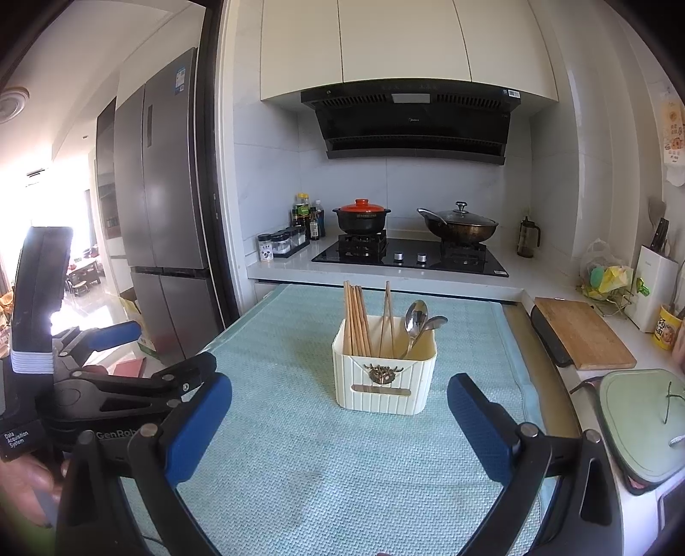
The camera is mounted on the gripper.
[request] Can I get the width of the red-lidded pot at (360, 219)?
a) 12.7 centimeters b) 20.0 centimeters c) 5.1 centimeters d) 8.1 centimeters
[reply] b) 20.0 centimeters
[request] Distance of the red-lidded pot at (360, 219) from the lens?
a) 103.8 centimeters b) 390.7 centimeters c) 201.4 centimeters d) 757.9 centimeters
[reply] a) 103.8 centimeters
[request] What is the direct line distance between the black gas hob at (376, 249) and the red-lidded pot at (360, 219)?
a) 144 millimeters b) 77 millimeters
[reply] a) 144 millimeters
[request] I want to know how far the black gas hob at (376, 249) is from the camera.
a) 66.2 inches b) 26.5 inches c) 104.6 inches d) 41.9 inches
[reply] d) 41.9 inches
